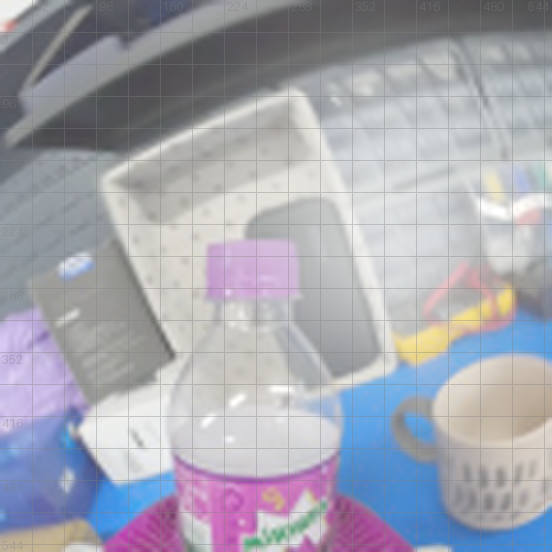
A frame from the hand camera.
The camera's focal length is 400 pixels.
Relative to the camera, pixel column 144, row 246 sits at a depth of 0.466m.
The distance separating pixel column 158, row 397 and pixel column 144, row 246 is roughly 0.180m.
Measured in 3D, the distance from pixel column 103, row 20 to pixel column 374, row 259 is 0.516m.
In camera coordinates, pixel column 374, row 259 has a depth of 0.537m.
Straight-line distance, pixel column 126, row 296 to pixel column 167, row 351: 0.094m.
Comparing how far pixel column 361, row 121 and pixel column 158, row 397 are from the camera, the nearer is pixel column 158, row 397.
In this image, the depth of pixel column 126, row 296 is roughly 0.508m.
